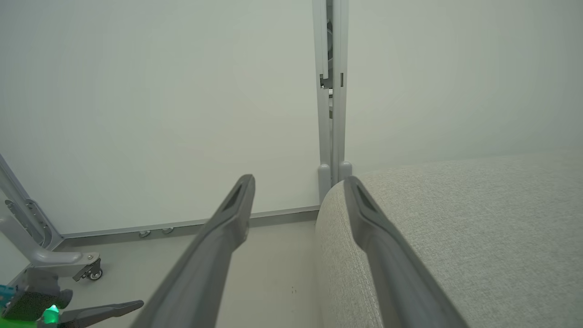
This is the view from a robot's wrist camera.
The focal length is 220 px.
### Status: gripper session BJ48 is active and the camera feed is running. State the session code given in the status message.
The session code is BJ48.

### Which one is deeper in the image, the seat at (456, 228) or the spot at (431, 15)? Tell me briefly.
The spot at (431, 15) lies farther out.

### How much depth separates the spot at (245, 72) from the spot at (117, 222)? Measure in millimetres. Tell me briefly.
Looks like 178mm.

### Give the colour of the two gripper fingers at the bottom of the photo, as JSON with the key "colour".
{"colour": "grey"}

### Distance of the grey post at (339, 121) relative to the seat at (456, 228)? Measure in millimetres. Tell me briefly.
About 431mm.

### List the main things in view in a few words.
Gripper fingers, white panels, metal posts, fabric-covered furniture, castor wheel, floor

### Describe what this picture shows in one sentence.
Two gripper fingers point towards white upright panels on metal frames, with a pale fabric-covered piece of furniture on the right and a castor wheel at the lower left.

